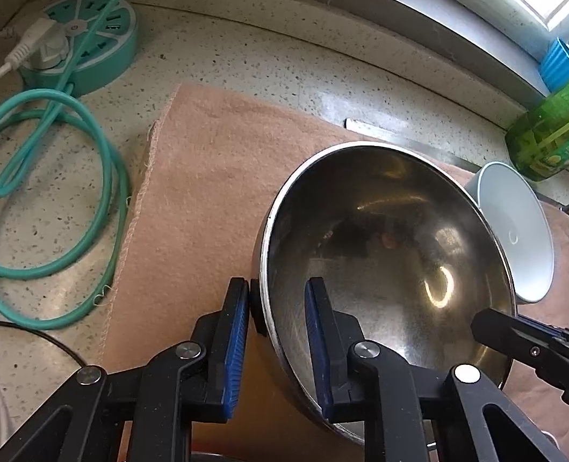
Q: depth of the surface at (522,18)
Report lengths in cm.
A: Approx. 32.6 centimetres.
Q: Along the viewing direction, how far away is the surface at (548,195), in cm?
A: Approx. 40.2 centimetres.
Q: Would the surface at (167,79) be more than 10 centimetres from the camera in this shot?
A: Yes.
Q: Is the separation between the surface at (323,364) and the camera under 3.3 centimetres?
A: No.
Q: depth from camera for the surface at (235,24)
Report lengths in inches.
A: Approx. 11.4 inches.
